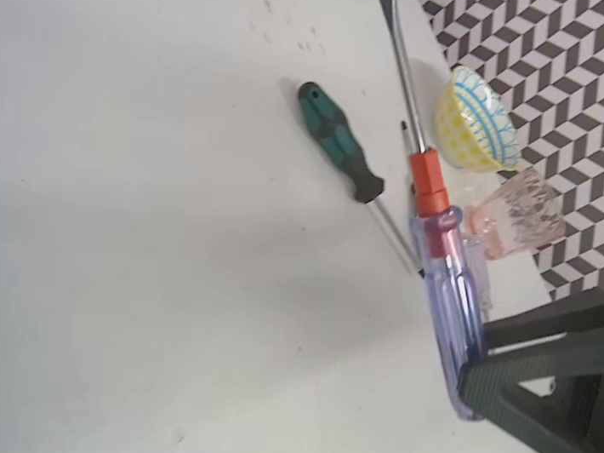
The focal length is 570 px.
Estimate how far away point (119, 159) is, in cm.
33.2
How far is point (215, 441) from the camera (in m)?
0.301
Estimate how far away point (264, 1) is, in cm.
52.5
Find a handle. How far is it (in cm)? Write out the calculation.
Location: (323, 116)
Edge pixels: (301, 85), (376, 198)
Apparent span = √((376 - 301)² + (198 - 85)²) = 136 px
True span ≈ 10.6 cm
Depth = focal length · true span / apparent span = 570 · 10.6 / 136 = 44.4 cm
